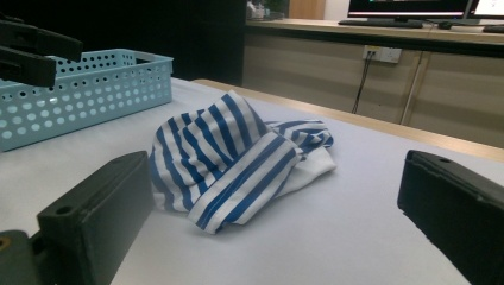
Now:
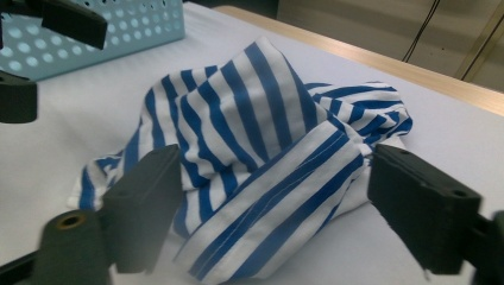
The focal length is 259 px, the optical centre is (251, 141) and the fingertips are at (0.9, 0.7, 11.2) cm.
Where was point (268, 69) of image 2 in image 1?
[235, 106]
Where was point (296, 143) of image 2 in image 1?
[254, 143]
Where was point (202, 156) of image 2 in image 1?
[200, 159]
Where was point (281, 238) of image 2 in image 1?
[251, 199]
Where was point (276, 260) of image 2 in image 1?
[249, 211]
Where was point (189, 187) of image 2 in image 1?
[190, 181]
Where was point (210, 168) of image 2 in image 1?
[205, 167]
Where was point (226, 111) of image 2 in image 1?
[213, 131]
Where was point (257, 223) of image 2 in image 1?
[237, 191]
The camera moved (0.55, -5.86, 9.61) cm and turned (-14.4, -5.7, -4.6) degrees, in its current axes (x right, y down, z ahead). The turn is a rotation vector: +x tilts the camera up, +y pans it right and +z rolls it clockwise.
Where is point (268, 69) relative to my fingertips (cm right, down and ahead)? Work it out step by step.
Same point in image 1: (235, 106)
Lens distortion: small
With the camera's turn undone = (235, 106) rotated by (14.4, 5.7, 4.6) degrees = (266, 36)
Shift in y = 36 - 69 = -33 px
Pixels from centre = 36 - 141 = -105 px
Depth = (focal length * move down - pixels from centre * move ahead) / shift = (259 * (-5.86) - (-105) * 9.61) / (-33) = (-1517.74 - (-1009.05)) / (-33) = -508.69 / (-33) = 15.4 cm
Right of the camera = (x - centre x) * depth / focal length = (268 - 251) * 15.4 / 259 = 1.0 cm
Down from the camera = (y - centre y) * depth / focal length = (69 - 141) * 15.4 / 259 = -4.3 cm
From the fingertips = (right, down, depth) - fingertips = (1.0, -4.3, 15.4) - (0.9, 0.7, 11.2) = (0.1, -5.0, 4.2) cm
Between the fingers? no
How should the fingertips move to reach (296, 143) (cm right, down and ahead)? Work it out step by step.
Same point in image 1: (254, 143)
Lens distortion: small
With the camera's turn undone = (254, 143) rotated by (14.4, 5.7, 4.6) degrees = (283, 78)
Shift in y = 78 - 143 = -65 px
Pixels from centre = 78 - 141 = -63 px
Depth = (focal length * move down - pixels from centre * move ahead) / shift = (259 * (-5.86) - (-63) * 9.61) / (-65) = (-1517.74 - (-605.43)) / (-65) = -912.31 / (-65) = 14.0 cm
Right of the camera = (x - centre x) * depth / focal length = (296 - 251) * 14.0 / 259 = 2.4 cm
Down from the camera = (y - centre y) * depth / focal length = (143 - 141) * 14.0 / 259 = 0.1 cm
From the fingertips = (right, down, depth) - fingertips = (2.4, 0.1, 14.0) - (0.9, 0.7, 11.2) = (1.5, -0.6, 2.8) cm
Between the fingers? no
